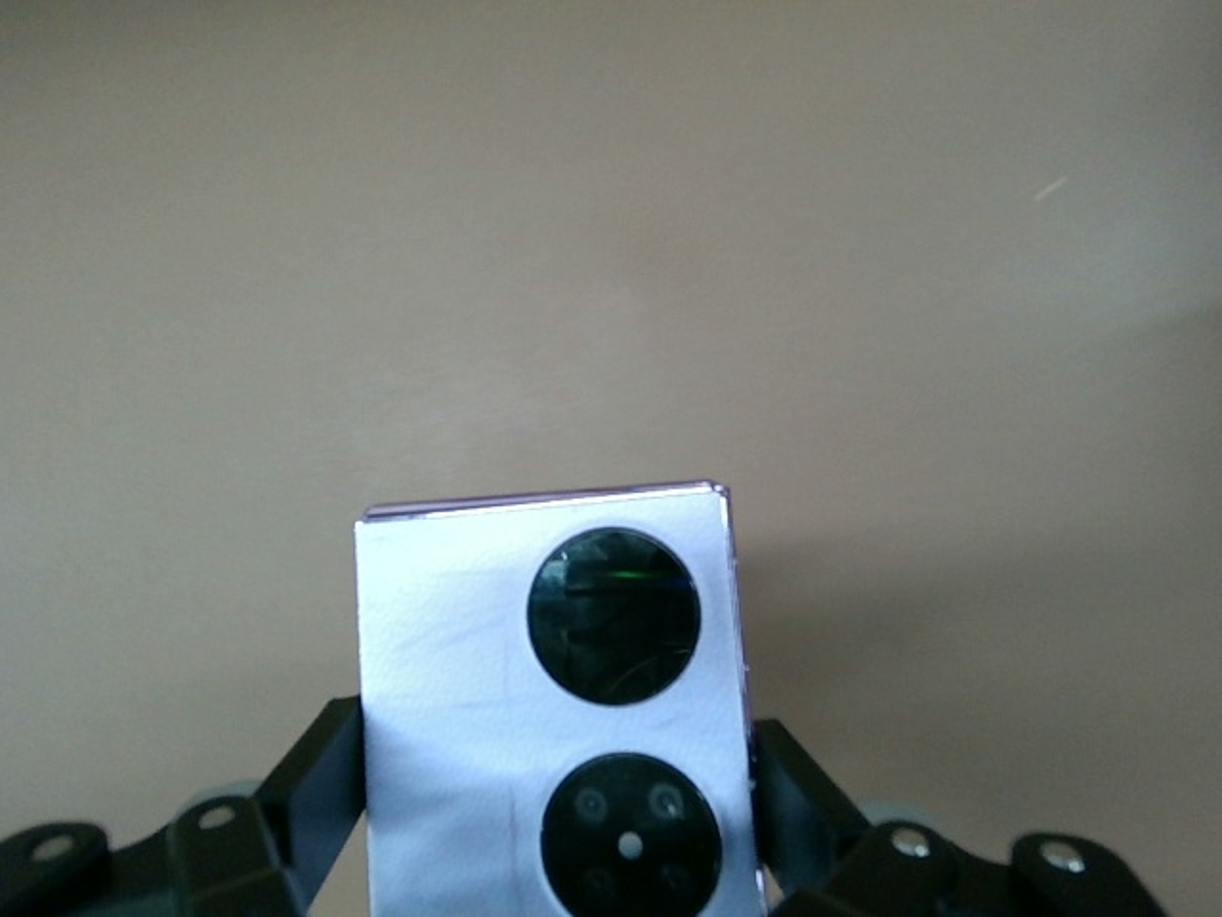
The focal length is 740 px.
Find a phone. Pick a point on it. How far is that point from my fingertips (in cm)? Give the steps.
Where the fingertips would meet: at (567, 730), depth ≈ 16.4 cm
Phone: at (554, 673), depth ≈ 14.3 cm
Forward = object depth − fingertip depth = 14.3 − 16.4 = -2.1 cm
Right of the fingertips ≈ -0.1 cm
Down from the fingertips ≈ -1.9 cm
Straight-line distance = √(forward² + right² + down²) = √((-2.1)² + (-0.1)² + (-1.9)²) = 2.8 cm
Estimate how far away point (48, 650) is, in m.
0.339
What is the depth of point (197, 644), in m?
0.337
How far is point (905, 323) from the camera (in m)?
0.333
